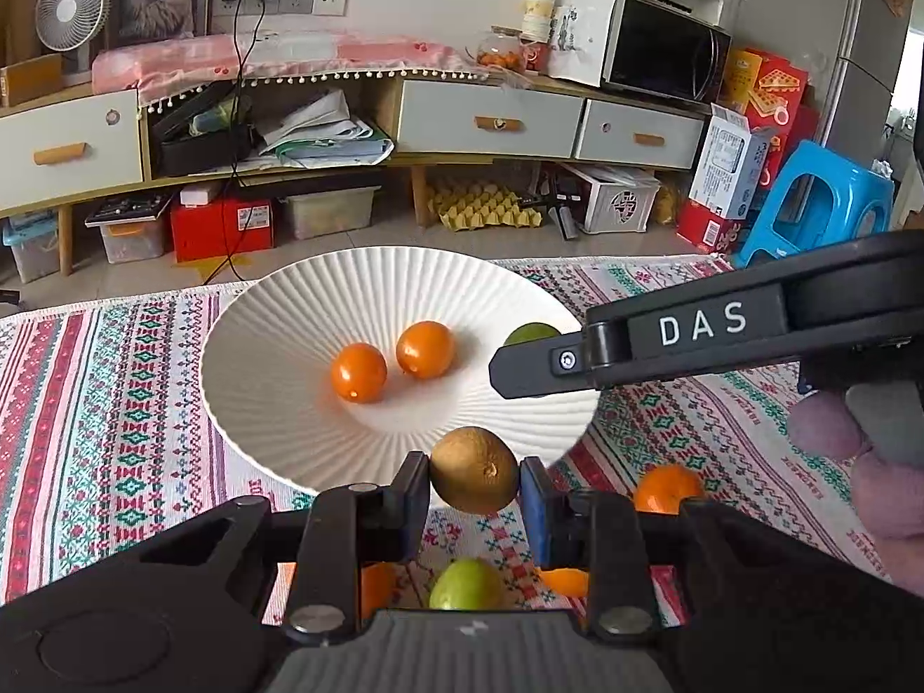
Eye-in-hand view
Q: Which thirds line could the white ribbed plate at 264,358 reach without crossing the centre of the frame: left or right? Format: JSON
A: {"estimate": "left"}
Q: Which side of the white ribbed plate at 264,358 do I nudge, right or left, so it ends up farther from the middle of the image? Format: JSON
A: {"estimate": "right"}
